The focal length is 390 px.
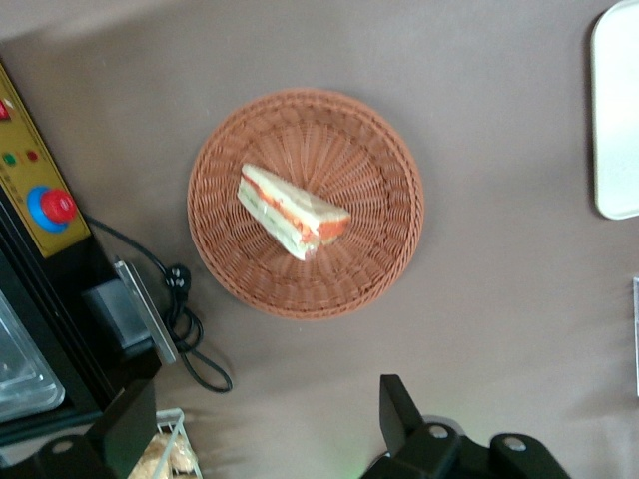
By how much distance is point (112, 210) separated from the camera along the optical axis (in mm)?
544

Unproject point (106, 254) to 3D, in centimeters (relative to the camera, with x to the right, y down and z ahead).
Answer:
(-31.4, 1.5, 56.0)

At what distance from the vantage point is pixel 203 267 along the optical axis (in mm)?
566

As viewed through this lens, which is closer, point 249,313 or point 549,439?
point 249,313

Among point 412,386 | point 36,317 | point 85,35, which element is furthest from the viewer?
point 412,386

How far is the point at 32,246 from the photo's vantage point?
0.416 metres

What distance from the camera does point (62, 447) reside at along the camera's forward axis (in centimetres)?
10.0

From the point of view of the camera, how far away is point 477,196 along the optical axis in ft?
1.730

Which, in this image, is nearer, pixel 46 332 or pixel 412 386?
pixel 46 332

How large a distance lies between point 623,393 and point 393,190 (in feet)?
1.669

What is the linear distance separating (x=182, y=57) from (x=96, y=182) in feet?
0.682

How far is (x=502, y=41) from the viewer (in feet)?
1.554

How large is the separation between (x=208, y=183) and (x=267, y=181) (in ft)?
0.242

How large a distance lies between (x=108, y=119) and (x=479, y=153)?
0.494 metres

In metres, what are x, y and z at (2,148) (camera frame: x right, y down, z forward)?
(-0.357, -0.108, 0.431)

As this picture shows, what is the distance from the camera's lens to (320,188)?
513 mm

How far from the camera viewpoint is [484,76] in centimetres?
48.6

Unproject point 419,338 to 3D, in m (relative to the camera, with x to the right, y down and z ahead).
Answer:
(0.149, 0.144, 0.592)

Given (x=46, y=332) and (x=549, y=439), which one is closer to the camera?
(x=46, y=332)

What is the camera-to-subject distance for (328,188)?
1.683ft

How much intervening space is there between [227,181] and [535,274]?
45.5 cm

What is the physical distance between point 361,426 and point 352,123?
0.482 meters

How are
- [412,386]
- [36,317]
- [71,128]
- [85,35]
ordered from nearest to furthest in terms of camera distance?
[36,317], [85,35], [71,128], [412,386]
